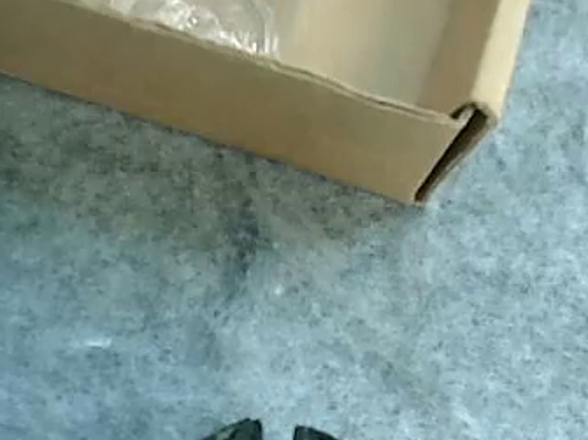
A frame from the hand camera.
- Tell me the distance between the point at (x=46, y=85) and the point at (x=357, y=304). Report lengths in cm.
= 7.6
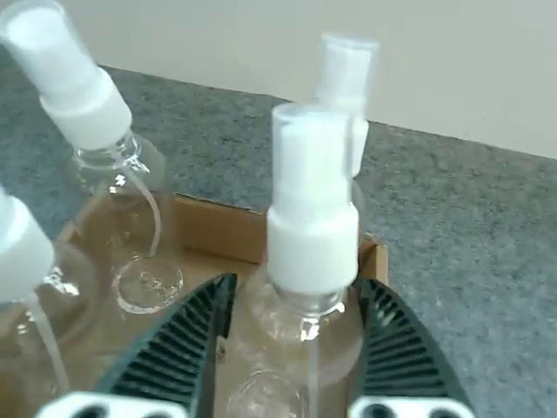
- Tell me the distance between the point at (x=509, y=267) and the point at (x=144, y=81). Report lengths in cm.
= 32.2
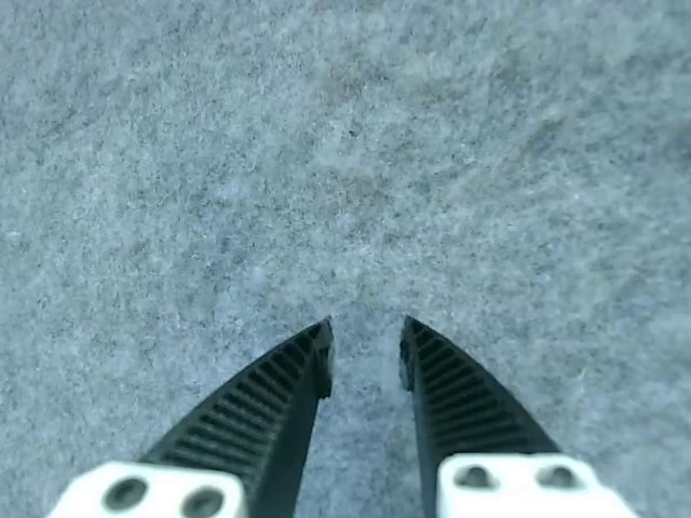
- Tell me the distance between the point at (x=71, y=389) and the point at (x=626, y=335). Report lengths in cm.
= 17.0
